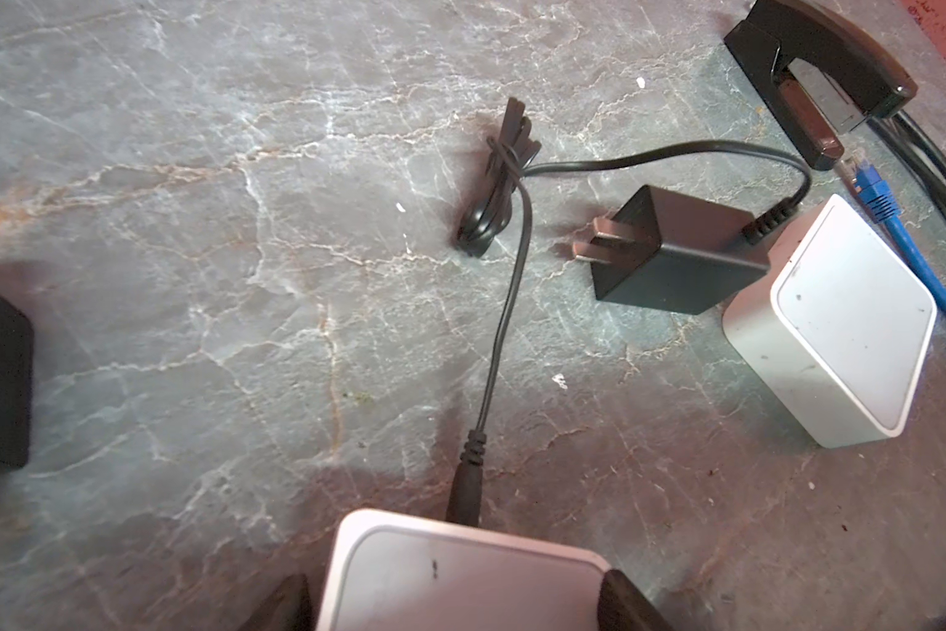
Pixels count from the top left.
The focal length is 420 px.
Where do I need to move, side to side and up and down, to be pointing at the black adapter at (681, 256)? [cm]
7.5 to the right; 5.5 up

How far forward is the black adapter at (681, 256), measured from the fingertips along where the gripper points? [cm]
7.2

